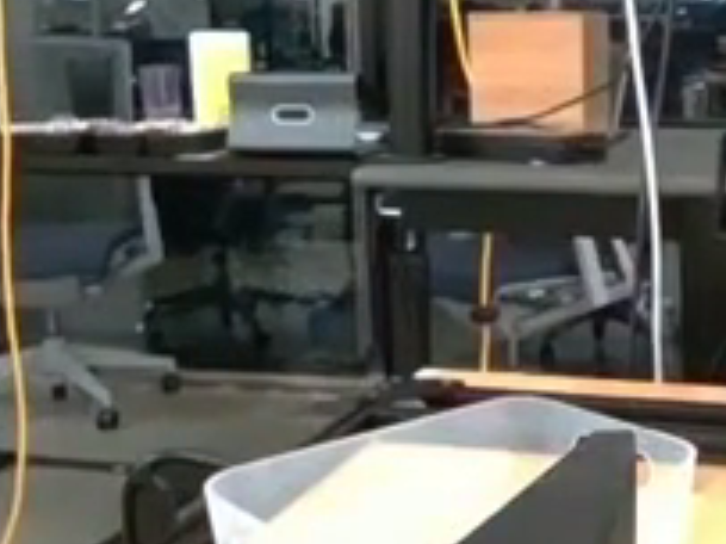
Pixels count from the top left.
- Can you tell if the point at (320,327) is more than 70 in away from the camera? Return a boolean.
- True
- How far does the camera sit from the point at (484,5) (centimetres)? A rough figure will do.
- Maybe 148 cm.
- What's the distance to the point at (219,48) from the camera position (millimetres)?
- 2248 mm.
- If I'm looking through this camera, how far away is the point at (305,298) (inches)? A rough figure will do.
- The point at (305,298) sits about 157 in away.
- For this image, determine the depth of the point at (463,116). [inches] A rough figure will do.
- About 54 in.
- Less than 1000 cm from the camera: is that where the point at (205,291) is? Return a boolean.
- True
